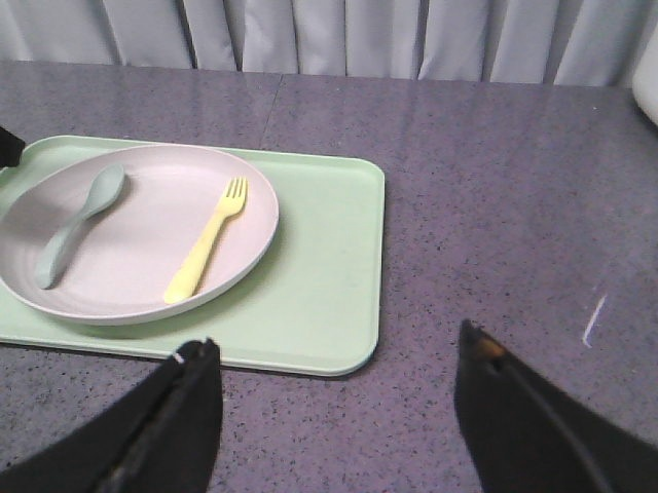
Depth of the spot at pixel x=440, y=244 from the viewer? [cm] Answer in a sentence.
In this image, the depth of the spot at pixel x=440, y=244 is roughly 44.8cm.
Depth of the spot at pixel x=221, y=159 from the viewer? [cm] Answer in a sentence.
In this image, the depth of the spot at pixel x=221, y=159 is roughly 51.0cm.
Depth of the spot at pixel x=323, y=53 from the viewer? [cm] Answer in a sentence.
In this image, the depth of the spot at pixel x=323, y=53 is roughly 69.9cm.
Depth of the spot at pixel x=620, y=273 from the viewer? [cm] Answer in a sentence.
In this image, the depth of the spot at pixel x=620, y=273 is roughly 42.3cm.
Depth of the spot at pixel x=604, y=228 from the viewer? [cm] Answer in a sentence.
In this image, the depth of the spot at pixel x=604, y=228 is roughly 46.7cm.
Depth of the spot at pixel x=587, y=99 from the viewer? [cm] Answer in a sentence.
In this image, the depth of the spot at pixel x=587, y=99 is roughly 66.8cm.
